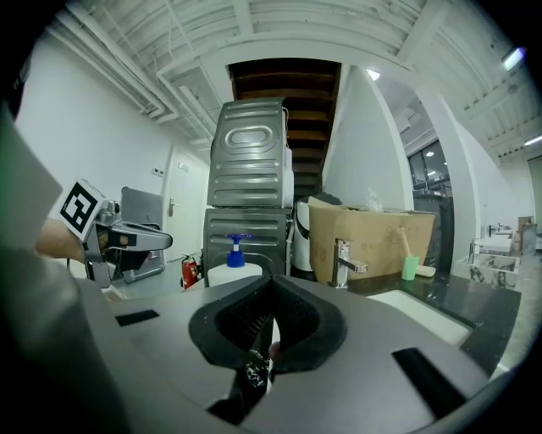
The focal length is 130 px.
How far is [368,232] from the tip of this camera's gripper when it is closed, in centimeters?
48.3

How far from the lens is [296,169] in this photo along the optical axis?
207.2 centimetres

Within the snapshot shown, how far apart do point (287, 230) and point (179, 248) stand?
7.847 feet

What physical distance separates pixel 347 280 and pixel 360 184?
1041 millimetres

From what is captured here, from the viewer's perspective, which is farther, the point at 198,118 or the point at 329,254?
the point at 198,118

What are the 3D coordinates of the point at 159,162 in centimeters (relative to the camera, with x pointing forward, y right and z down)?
(161.2, -185.3, -85.0)

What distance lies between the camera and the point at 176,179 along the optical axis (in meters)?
2.041

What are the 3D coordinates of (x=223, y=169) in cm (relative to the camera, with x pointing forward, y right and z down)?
(75.3, -31.2, -27.8)

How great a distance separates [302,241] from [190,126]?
9.217 feet

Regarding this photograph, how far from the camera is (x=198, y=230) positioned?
2.759 m

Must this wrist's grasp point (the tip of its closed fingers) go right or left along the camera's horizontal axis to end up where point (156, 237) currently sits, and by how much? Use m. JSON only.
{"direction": "left", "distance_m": 0.181}

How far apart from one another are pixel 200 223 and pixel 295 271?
2528 millimetres

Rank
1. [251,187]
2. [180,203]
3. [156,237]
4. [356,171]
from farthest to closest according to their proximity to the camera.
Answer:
[180,203] > [356,171] > [251,187] > [156,237]

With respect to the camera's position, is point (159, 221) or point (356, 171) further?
point (159, 221)

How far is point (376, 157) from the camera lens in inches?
32.95

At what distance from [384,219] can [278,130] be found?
77.1 cm

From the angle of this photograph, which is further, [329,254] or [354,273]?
[329,254]

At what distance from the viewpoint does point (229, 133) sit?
0.767 metres

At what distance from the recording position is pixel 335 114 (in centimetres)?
130.7

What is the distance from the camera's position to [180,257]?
83.48 inches

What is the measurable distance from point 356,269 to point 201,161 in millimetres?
3439

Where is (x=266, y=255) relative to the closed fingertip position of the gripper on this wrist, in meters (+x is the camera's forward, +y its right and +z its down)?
(0.601, -0.029, 0.182)

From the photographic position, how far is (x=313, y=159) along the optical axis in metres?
1.891

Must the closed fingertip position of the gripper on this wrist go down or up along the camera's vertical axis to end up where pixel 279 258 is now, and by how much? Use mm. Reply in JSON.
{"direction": "down", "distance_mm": 195}

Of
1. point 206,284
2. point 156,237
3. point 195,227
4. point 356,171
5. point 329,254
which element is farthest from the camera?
point 195,227

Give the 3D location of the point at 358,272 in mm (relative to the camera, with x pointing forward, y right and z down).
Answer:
(281, 224, 152)

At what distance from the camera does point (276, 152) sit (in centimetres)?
73.7
